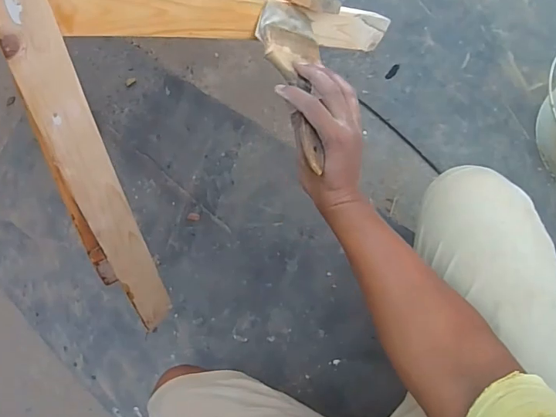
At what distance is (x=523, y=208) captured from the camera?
1.574 ft

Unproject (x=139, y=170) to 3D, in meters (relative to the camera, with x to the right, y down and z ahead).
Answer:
(-0.264, -0.072, 0.895)

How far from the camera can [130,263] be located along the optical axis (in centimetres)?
54.1

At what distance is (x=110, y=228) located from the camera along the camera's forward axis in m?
0.493

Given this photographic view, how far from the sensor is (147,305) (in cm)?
60.6

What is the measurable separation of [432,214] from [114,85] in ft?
2.344

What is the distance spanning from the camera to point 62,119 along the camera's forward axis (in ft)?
1.244

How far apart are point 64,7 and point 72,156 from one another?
0.447ft

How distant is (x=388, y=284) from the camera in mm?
425

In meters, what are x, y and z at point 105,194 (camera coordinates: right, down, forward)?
(-0.172, -0.014, 0.460)

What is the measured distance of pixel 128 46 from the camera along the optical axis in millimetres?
939

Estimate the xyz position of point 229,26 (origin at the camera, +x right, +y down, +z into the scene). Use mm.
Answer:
(-45, -184, 462)

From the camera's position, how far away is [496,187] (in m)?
0.490

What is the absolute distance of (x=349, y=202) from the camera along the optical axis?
47.9cm
